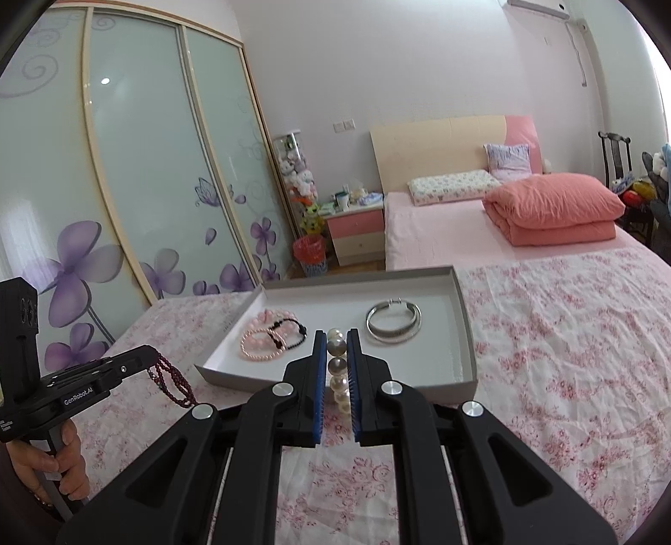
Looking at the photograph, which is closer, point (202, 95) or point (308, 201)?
point (202, 95)

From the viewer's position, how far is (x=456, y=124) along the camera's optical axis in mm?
1718

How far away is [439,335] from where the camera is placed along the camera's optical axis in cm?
29.0

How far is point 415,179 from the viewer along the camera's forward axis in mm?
1912

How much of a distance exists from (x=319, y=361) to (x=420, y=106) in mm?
2295

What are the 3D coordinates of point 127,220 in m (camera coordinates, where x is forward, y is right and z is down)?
(0.850, -0.895, -0.222)

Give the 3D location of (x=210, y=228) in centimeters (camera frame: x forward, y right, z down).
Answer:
(140.3, -73.7, -25.8)

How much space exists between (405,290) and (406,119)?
201.1 cm

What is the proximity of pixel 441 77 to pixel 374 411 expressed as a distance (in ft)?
7.92

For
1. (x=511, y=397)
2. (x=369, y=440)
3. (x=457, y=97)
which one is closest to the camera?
(x=369, y=440)

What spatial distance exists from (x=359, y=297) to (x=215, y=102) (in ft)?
5.99

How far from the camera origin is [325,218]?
203.2 cm

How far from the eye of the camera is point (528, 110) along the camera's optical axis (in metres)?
1.50

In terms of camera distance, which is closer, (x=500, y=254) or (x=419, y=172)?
(x=500, y=254)

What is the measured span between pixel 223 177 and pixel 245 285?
736 mm

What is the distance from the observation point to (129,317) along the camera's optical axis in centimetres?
79.0

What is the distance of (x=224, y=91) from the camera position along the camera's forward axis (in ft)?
4.92

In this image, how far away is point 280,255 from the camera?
217.1 centimetres

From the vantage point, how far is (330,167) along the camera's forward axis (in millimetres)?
2167

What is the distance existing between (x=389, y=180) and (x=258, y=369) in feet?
6.65

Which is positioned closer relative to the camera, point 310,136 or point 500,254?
point 500,254

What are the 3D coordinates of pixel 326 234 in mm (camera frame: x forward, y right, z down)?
(2227, -74, -321)

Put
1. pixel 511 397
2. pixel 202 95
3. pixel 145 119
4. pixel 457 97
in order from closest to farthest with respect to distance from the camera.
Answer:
pixel 511 397
pixel 145 119
pixel 202 95
pixel 457 97
